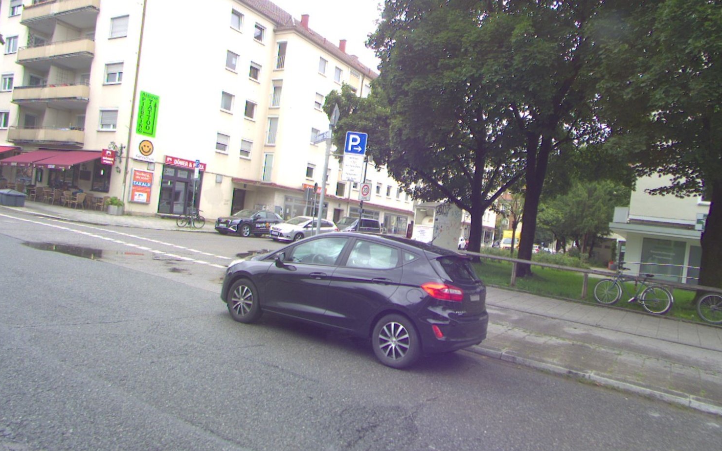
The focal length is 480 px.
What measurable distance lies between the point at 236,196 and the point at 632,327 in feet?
103

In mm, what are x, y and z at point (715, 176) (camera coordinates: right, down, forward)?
(8255, -1098, 10681)

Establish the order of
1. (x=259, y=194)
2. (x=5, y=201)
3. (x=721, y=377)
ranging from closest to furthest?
(x=721, y=377) < (x=5, y=201) < (x=259, y=194)

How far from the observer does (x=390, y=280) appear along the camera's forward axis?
225 inches

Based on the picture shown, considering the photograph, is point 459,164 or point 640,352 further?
point 459,164

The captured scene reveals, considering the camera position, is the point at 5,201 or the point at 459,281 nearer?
the point at 459,281

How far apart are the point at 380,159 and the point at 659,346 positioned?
562 inches

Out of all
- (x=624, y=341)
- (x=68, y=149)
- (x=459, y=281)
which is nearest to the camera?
(x=459, y=281)

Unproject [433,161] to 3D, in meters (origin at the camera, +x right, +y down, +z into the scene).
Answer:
(3.05, -2.56, 19.98)

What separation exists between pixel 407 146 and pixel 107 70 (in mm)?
22736

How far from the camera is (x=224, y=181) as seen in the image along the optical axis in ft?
113

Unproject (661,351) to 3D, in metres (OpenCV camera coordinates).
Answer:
(4.95, 2.00, 7.60)

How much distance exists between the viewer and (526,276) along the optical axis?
637 inches

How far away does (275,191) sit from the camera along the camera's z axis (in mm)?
35985

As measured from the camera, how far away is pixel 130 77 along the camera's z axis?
2920 centimetres

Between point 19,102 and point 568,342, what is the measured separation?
132ft

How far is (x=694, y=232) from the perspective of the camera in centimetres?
2204

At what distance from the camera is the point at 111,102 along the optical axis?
30.2 metres

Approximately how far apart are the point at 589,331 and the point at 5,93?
4399cm

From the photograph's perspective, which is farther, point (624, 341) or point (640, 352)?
point (624, 341)

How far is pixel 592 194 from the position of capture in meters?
38.4

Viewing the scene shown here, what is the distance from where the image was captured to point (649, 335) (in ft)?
28.3

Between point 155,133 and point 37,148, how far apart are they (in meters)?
11.2
